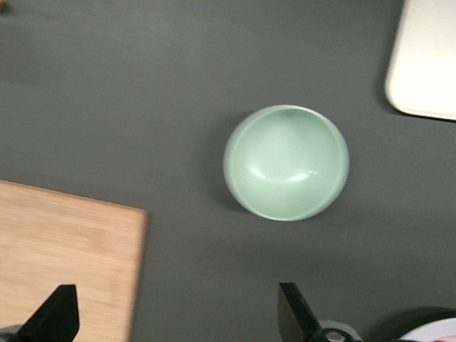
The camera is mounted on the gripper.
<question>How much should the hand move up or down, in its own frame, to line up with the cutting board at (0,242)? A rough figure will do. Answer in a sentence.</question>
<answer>The up/down offset of the cutting board at (0,242) from the tool axis, in gripper coordinates, is 6 centimeters down.</answer>
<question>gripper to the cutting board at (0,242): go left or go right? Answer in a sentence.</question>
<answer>To center on the cutting board at (0,242), the arm must translate left.</answer>
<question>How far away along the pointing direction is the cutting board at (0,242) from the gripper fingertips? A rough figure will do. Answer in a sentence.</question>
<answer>Counting only the direction the gripper points, the cutting board at (0,242) is ahead of the jaw tips by 32 centimeters.</answer>
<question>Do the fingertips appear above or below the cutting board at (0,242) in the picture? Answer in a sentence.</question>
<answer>In the picture, the fingertips are below the cutting board at (0,242).</answer>
